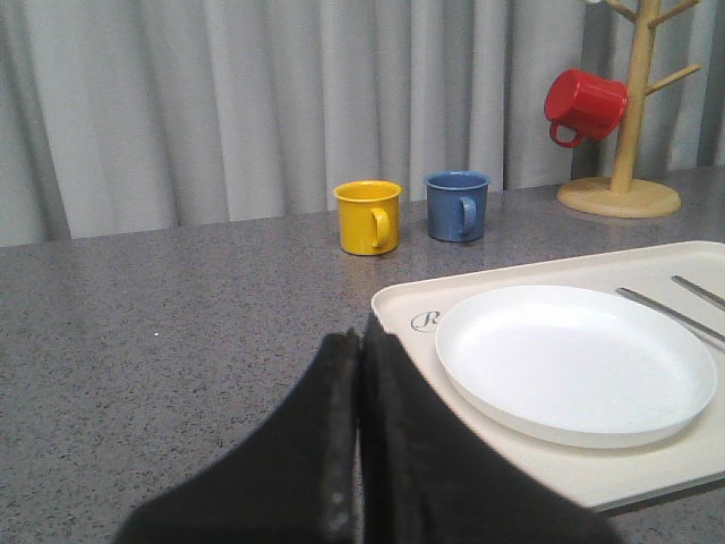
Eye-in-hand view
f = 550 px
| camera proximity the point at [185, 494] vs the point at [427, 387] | point at [185, 494] |
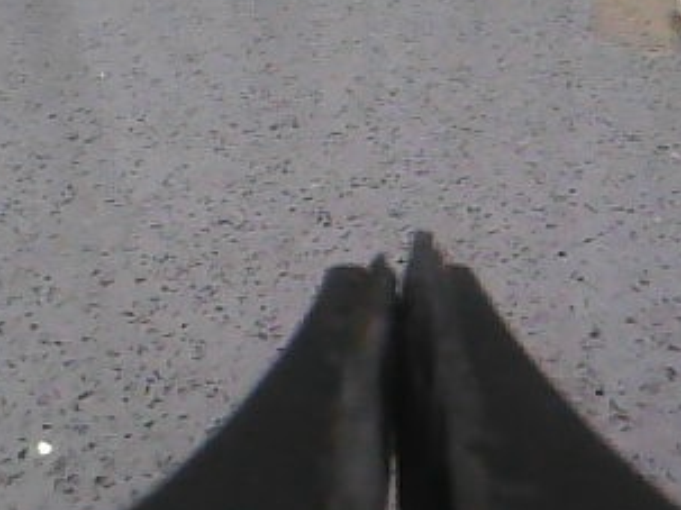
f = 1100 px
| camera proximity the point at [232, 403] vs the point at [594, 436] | point at [594, 436] |
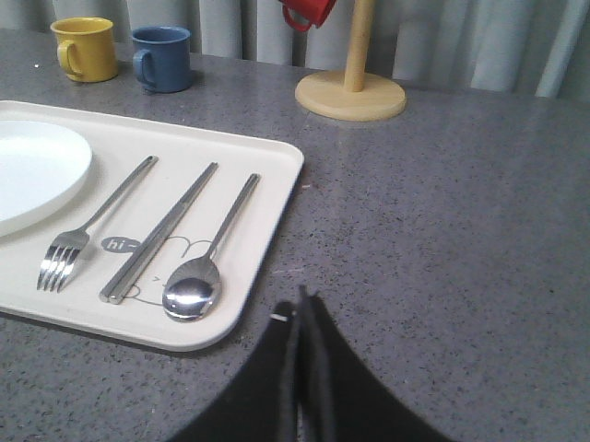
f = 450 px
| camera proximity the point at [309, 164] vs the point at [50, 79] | point at [309, 164] |
